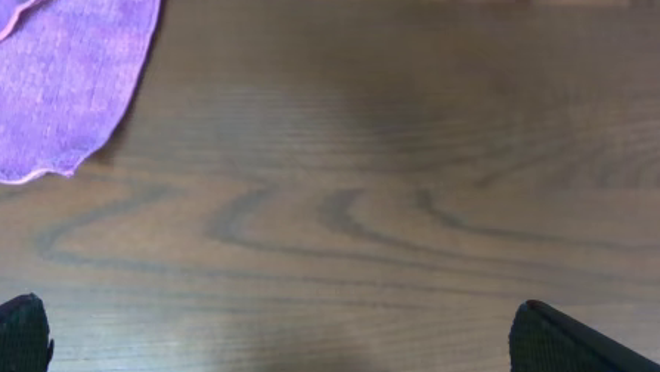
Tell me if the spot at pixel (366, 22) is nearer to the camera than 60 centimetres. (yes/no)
Yes.

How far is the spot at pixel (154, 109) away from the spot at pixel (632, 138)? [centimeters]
I get 42.4 centimetres.

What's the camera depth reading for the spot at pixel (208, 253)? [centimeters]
Roughly 37.3 centimetres.

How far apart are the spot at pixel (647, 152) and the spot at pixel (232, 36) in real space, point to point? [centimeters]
~38.5 centimetres

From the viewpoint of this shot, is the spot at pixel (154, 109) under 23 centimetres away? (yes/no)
No.

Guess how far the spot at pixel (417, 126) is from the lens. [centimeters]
42.5 centimetres, roughly.

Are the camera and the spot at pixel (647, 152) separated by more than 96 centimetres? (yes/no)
No.

